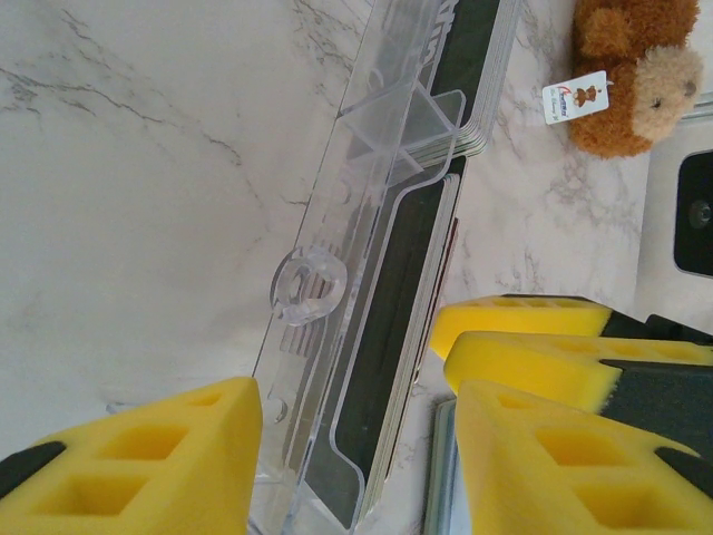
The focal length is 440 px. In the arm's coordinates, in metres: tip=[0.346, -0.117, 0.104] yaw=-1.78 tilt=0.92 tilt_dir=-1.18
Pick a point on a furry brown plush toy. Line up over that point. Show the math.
Furry brown plush toy: at (632, 39)
Where the gripper would land: (173, 335)
Offset right in the picture ~ 0.367 m
Offset up in the picture ~ 0.211 m
Picture right, in the arm's axes = (cos(yaw), sin(yaw)) = (cos(-1.78), sin(-1.78)) = (-0.208, -0.978)
Picture up, in the arm's axes = (-sin(yaw), cos(yaw)) = (0.978, -0.208)
Move = offset right * picture right + offset up * picture up = 0.367 * (-0.208, -0.978) + 0.211 * (0.978, -0.208) = (0.130, -0.403) m
Goal = tip + move = (0.346, -0.117) + (0.130, -0.403) = (0.476, -0.520) m
Length of the move = sqrt(0.130**2 + (-0.403)**2) = 0.423 m
Already lined up (within 0.02 m)? 0.423 >= 0.02, so no
